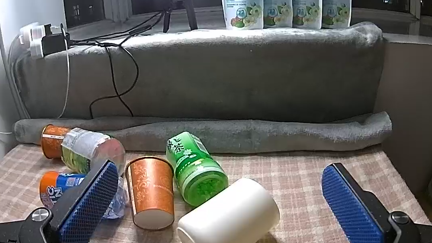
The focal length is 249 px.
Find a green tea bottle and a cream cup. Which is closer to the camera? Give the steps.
Green tea bottle: at (197, 169), depth ≈ 30.2 cm
Cream cup: at (229, 223), depth ≈ 21.7 cm
Compare the depths: 21.7 < 30.2
Answer: cream cup
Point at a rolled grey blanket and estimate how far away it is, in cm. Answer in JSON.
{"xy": [217, 132], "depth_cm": 42.2}
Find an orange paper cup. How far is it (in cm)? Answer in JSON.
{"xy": [152, 193], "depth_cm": 27.3}
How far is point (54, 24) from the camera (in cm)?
67.1
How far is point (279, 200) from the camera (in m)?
0.314
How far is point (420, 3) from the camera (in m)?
0.940
